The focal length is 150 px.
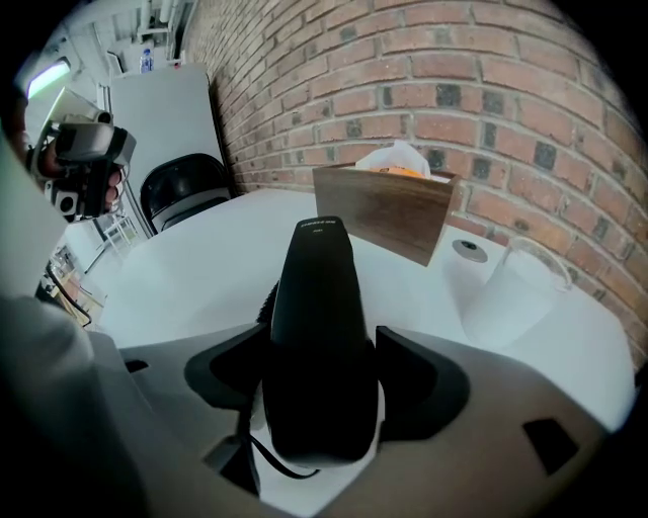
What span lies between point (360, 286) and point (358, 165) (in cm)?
19.6

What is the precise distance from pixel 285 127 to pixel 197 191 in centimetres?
53.6

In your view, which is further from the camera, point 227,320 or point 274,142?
point 274,142

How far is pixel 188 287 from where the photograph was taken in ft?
0.616

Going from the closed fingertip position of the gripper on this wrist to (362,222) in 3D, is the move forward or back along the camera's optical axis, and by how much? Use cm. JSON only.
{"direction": "forward", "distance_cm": 10.5}

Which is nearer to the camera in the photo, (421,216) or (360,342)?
(360,342)

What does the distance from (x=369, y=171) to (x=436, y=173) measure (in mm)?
173

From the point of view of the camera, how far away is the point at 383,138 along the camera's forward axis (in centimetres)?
25.9

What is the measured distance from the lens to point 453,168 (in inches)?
8.00

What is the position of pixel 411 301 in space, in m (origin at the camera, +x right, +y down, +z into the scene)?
(0.091, 0.049, 0.137)

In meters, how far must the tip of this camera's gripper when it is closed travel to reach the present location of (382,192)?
0.160

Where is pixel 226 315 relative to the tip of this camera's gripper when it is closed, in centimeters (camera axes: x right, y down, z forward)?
(-10.1, 1.7, 4.2)

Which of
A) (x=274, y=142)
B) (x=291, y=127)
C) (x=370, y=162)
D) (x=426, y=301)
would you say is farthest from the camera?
(x=274, y=142)

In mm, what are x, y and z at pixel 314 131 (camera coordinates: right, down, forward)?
(-20, -335, 350)

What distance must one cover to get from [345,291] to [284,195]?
0.476 meters

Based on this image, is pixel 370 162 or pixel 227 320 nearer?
pixel 227 320

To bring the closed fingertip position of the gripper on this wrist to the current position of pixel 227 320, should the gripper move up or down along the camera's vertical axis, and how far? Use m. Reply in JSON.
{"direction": "down", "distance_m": 0.020}

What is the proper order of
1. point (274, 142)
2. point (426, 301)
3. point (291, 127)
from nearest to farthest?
1. point (426, 301)
2. point (291, 127)
3. point (274, 142)

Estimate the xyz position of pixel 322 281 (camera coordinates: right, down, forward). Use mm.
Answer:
(1, 19, 99)

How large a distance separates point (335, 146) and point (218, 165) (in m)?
0.650

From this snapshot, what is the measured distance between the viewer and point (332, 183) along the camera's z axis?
21.6 cm

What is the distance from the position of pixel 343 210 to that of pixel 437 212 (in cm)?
13.1

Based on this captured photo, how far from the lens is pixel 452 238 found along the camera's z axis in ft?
0.689

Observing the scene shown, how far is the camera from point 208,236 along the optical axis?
318 mm

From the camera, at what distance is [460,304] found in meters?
0.122

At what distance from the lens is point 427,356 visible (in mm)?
55

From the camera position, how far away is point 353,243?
22.5 cm
